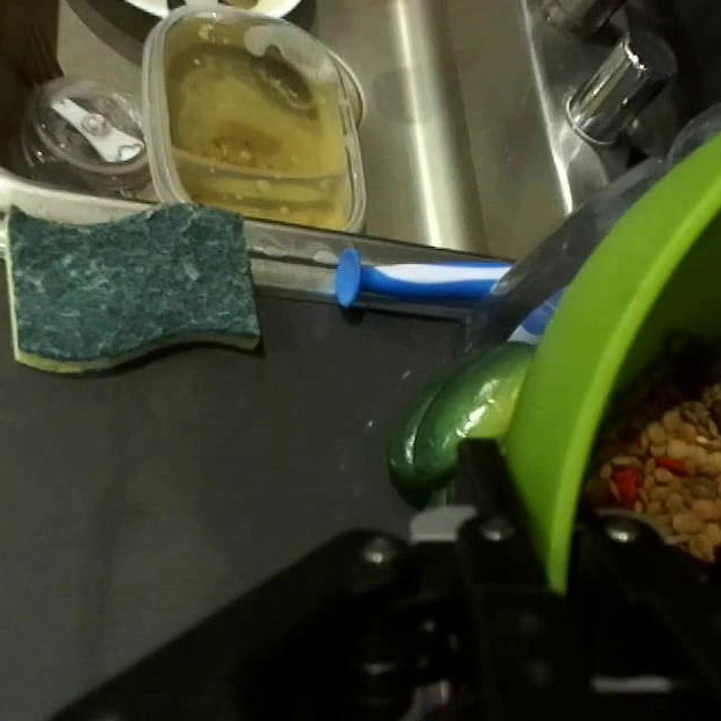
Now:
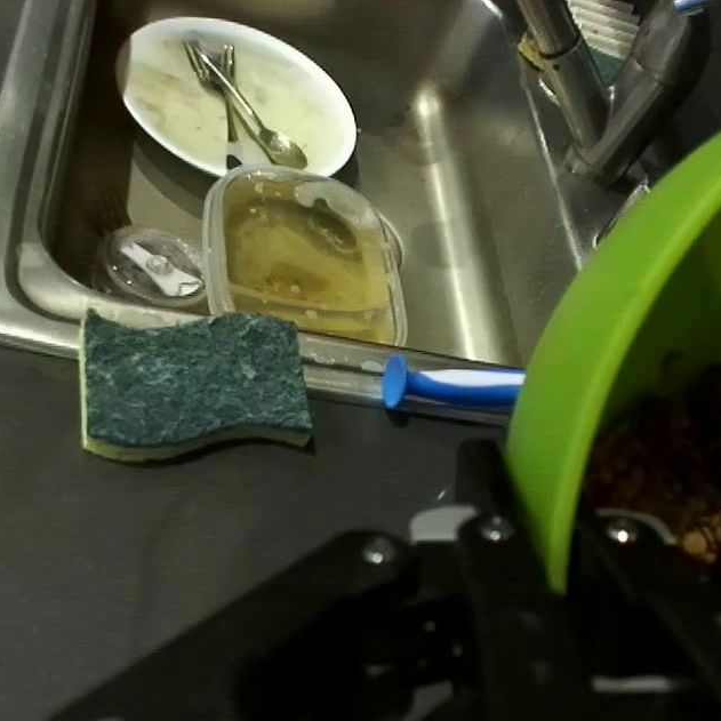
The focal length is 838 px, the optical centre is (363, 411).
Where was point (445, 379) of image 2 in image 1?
[403, 276]
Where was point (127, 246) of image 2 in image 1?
[59, 102]
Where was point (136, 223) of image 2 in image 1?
[68, 73]
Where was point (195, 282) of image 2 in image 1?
[137, 145]
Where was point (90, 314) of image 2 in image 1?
[14, 211]
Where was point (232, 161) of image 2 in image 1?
[174, 0]
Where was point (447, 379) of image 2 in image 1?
[405, 276]
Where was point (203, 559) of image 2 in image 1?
[150, 475]
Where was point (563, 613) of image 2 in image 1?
on the gripper
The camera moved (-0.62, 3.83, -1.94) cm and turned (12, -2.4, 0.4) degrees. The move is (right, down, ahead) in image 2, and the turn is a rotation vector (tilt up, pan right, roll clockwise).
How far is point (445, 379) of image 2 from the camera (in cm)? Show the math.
Same point in image 1: (403, 276)
Lens distortion: small
With the camera's turn undone = (403, 276) rotated by (-12, 2.4, -0.4) degrees = (437, 452)
Shift in y = 452 - 379 = 73 px
Pixels from centre = 452 - 411 = 41 px
Depth = (focal length * move down - pixels from centre * move ahead) / shift = (838 * 3.83 - 41 * (-1.94)) / 73 = (3209.54 - (-79.54)) / 73 = 3289.08 / 73 = 45.1 cm
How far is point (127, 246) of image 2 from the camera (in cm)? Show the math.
Same point in image 1: (59, 102)
Lens distortion: small
With the camera's turn undone = (59, 102) rotated by (-12, 2.4, -0.4) degrees = (111, 294)
Shift in y = 294 - 246 = 48 px
Pixels from centre = 294 - 411 = -117 px
Depth = (focal length * move down - pixels from centre * move ahead) / shift = (838 * 3.83 - (-117) * (-1.94)) / 48 = (3209.54 - 226.98) / 48 = 2982.56 / 48 = 62.1 cm
